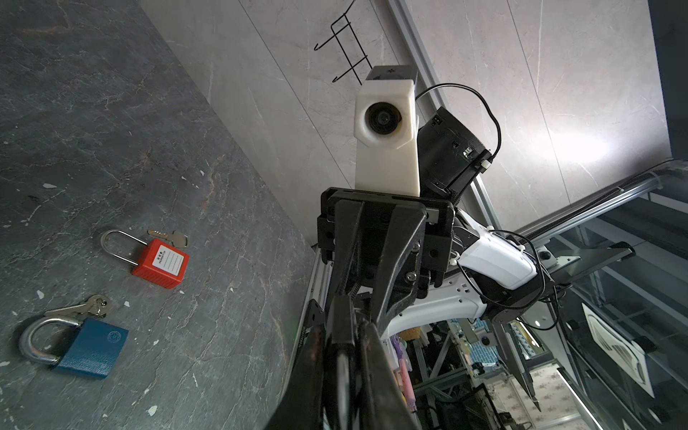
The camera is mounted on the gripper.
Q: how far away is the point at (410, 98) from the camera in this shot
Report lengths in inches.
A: 5.0 in
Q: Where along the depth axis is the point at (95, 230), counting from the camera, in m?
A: 0.252 m
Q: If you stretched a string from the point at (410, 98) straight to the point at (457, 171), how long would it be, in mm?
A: 123 mm
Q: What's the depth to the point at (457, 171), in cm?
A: 22.4 cm
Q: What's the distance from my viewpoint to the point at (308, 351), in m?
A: 0.076 m
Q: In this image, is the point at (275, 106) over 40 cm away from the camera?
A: yes
